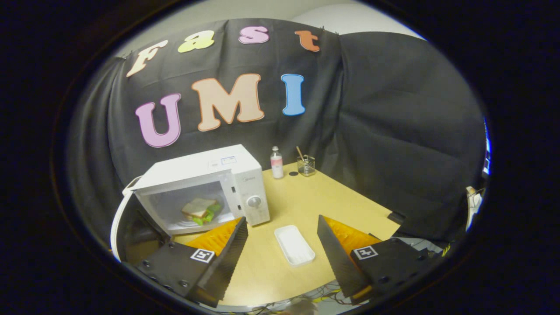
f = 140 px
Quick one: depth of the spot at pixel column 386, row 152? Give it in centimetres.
about 71.3 centimetres

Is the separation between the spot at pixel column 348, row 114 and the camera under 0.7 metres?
no

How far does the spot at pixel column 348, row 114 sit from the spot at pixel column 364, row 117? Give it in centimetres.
about 12.8 centimetres

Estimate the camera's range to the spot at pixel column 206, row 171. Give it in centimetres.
about 34.5 centimetres

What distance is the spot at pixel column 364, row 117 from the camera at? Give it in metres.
about 0.781 metres

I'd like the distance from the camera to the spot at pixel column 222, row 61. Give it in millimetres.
about 514 millimetres

